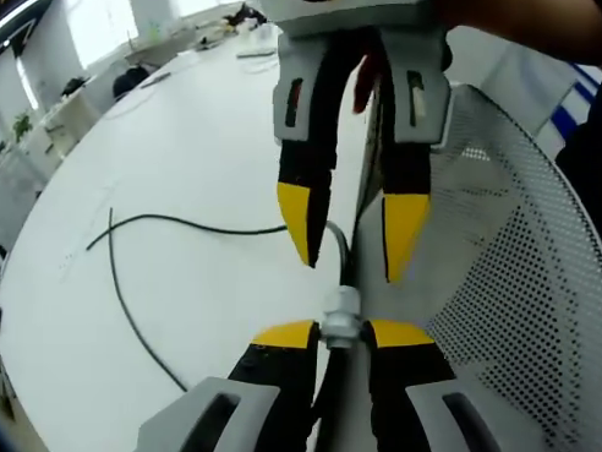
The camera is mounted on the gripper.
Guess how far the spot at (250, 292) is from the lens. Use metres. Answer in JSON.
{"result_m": 0.320}

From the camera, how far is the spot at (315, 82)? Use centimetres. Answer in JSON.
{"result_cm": 11.0}

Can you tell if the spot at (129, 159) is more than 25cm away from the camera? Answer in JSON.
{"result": true}

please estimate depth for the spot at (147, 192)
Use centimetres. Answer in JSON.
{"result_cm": 47.1}

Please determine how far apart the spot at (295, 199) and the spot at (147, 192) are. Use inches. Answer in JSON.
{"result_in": 18.6}

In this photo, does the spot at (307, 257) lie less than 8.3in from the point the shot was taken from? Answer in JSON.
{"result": true}

